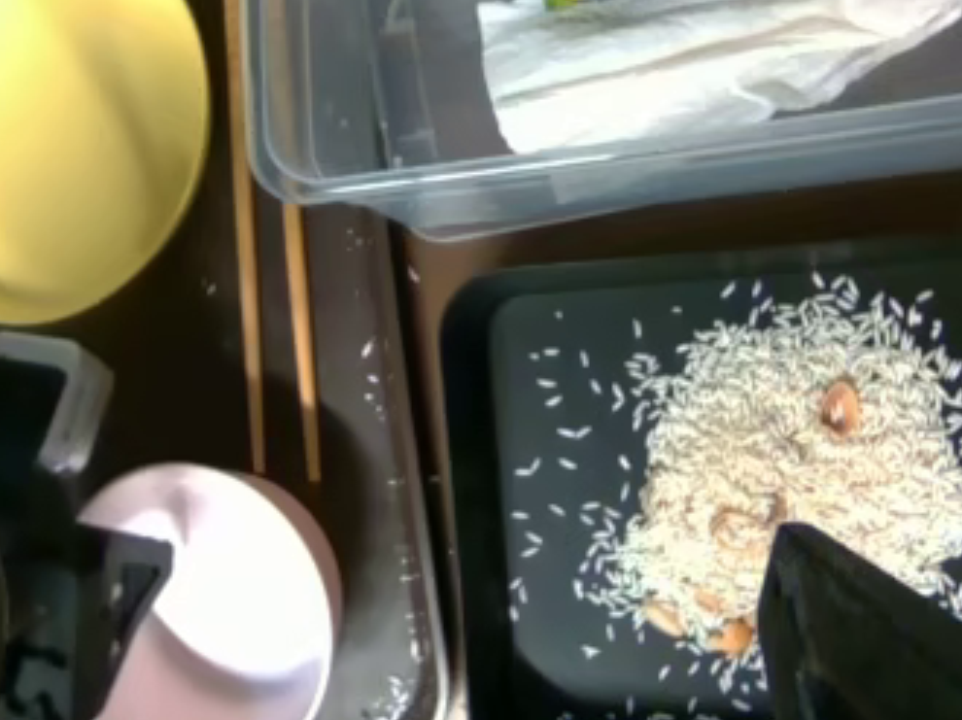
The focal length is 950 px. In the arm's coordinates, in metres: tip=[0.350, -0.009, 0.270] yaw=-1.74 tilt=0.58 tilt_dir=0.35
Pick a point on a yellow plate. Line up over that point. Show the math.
Yellow plate: at (39, 100)
Going straight down, the gripper lands at: (604, 399)
Offset right in the picture ~ -0.255 m
Offset up in the picture ~ 0.132 m
Picture right, in the arm's axes = (cos(yaw), sin(yaw)) = (cos(-1.74), sin(-1.74)) = (-0.168, -0.986)
Picture up, in the arm's axes = (-sin(yaw), cos(yaw)) = (0.986, -0.168)
Move = offset right * picture right + offset up * picture up = -0.255 * (-0.168, -0.986) + 0.132 * (0.986, -0.168) = (0.173, 0.229) m
Goal = tip + move = (0.350, -0.009) + (0.173, 0.229) = (0.523, 0.220) m
Distance to move = sqrt(0.173**2 + 0.229**2) = 0.287 m
Lined up before the move (within 0.02 m)? 0.287 >= 0.02, so no
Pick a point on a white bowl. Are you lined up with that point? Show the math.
White bowl: at (220, 686)
Going straight down, the gripper lands at: (604, 399)
Offset right in the picture ~ -0.157 m
Offset up in the picture ~ -0.123 m
Picture right, in the arm's axes = (cos(yaw), sin(yaw)) = (cos(-1.74), sin(-1.74)) = (-0.168, -0.986)
Picture up, in the arm's axes = (-sin(yaw), cos(yaw)) = (0.986, -0.168)
Move = offset right * picture right + offset up * picture up = -0.157 * (-0.168, -0.986) + (-0.123) * (0.986, -0.168) = (-0.095, 0.175) m
Goal = tip + move = (0.350, -0.009) + (-0.095, 0.175) = (0.255, 0.166) m
Distance to move = sqrt((-0.095)**2 + 0.175**2) = 0.199 m
Lined up (within 0.02 m)? 0.199 >= 0.02, so no
